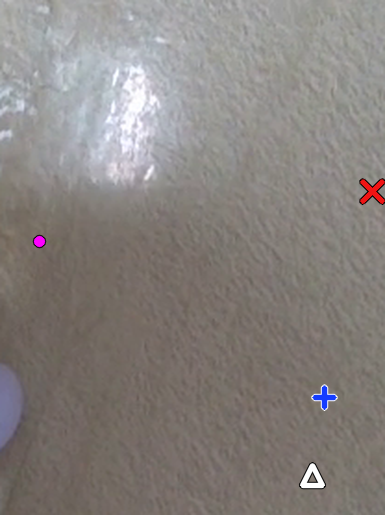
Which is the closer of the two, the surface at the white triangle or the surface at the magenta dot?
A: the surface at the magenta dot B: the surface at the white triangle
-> B: the surface at the white triangle
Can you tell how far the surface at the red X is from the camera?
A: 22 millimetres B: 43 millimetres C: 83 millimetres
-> C: 83 millimetres
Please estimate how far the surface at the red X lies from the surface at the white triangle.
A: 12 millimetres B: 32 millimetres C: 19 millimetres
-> B: 32 millimetres
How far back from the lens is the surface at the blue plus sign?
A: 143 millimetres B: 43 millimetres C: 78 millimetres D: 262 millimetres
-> C: 78 millimetres
